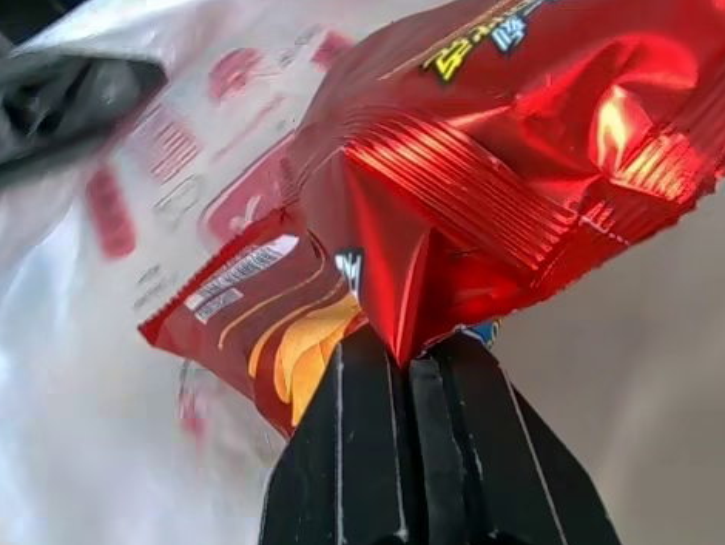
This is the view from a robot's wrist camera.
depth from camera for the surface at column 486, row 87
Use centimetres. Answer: about 8 cm
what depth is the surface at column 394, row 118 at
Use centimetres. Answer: about 9 cm
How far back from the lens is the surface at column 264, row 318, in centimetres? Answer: about 13 cm
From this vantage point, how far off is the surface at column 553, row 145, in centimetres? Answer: about 8 cm
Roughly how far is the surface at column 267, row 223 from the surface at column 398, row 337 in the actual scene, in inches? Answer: about 3 in
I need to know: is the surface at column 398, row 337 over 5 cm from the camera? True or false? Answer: true
